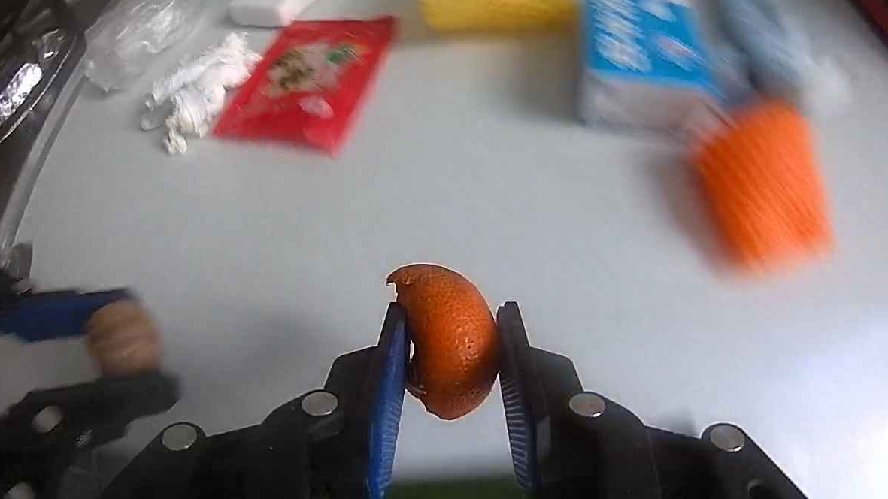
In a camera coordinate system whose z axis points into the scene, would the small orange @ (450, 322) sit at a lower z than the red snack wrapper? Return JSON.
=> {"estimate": "yes"}
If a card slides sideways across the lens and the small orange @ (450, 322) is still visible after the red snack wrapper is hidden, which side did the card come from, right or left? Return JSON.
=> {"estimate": "left"}
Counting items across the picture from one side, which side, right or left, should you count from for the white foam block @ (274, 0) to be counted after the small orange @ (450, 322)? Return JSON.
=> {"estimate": "right"}
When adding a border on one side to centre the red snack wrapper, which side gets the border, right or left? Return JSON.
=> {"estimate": "left"}
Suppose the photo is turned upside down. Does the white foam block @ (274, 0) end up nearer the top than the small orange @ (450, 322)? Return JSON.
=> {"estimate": "no"}
